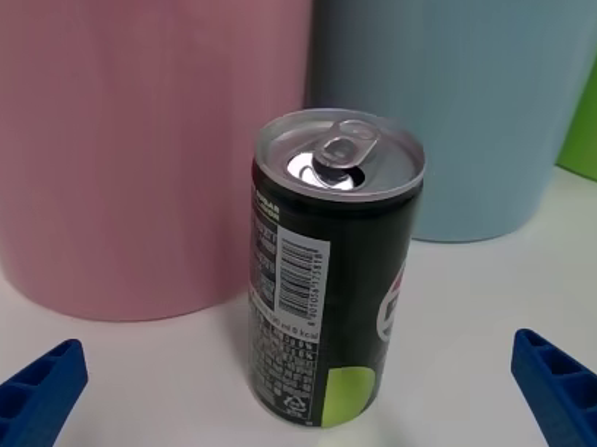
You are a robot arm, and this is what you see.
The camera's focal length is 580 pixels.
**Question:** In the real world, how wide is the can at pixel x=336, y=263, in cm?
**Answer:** Approx. 4.9 cm.

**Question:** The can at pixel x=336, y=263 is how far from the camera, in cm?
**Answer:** Approx. 16.4 cm.

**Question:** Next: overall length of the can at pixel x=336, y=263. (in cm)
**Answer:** Approx. 11.3 cm.

